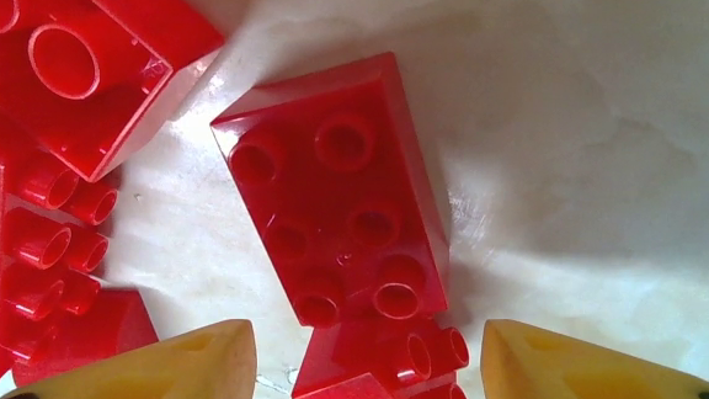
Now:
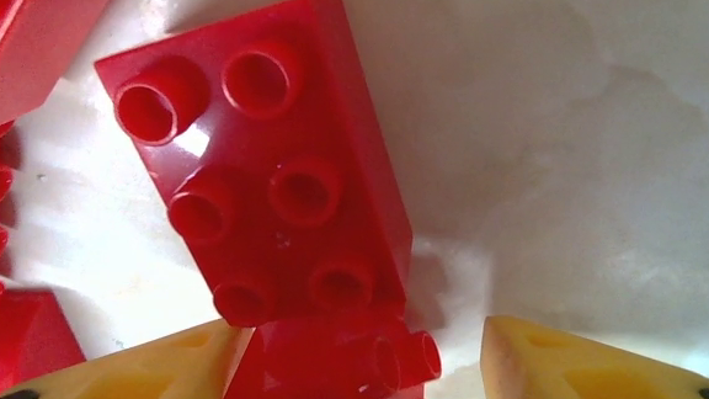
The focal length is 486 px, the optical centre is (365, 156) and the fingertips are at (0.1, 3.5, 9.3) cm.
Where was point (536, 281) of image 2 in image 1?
[553, 289]
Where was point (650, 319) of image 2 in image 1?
[651, 323]
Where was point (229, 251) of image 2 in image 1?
[310, 269]
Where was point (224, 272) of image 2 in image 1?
[304, 285]
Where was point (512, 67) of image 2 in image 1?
[536, 117]
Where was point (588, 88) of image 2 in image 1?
[599, 135]
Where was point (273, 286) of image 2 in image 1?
[340, 293]
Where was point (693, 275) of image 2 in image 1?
[687, 286]
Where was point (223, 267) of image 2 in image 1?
[304, 281]
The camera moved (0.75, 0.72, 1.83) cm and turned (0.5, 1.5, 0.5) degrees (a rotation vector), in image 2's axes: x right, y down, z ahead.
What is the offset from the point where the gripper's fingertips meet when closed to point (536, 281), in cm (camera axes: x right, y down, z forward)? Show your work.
Same point in image 1: (553, 289)
Lens distortion: small, but the point shifts too little to triangulate reliably
Depth by eye ~ 9.2 cm
Right of the camera = (x - centre x) * depth / focal length = (536 - 365) * 9.2 / 486 = 3.2 cm
Down from the camera = (y - centre y) * depth / focal length = (281 - 156) * 9.2 / 486 = 2.4 cm
Offset = (right, down, depth) - fingertips = (3.2, 2.4, 9.2) - (0.1, 3.5, 9.3) = (3.1, -1.1, -0.1) cm
Between the fingers? maybe
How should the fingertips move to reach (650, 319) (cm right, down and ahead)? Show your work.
Same point in image 1: (651, 323)
Lens distortion: small
With the camera's turn undone = (651, 323) rotated by (-0.5, -1.5, -0.5) degrees = (636, 323)
Shift in x = 636 - 650 = -14 px
Pixels from centre = 636 - 365 = 271 px
Depth = (focal length * move right - pixels from centre * move ahead) / shift = (486 * 0.75 - 271 * 1.83) / (-14) = (364.5 - 495.93) / (-14) = -131.43 / (-14) = 9.4 cm
Right of the camera = (x - centre x) * depth / focal length = (650 - 365) * 9.4 / 486 = 5.5 cm
Down from the camera = (y - centre y) * depth / focal length = (319 - 156) * 9.4 / 486 = 3.2 cm
Offset = (right, down, depth) - fingertips = (5.5, 3.2, 9.4) - (0.1, 3.5, 9.3) = (5.4, -0.3, 0.1) cm
Between the fingers? no
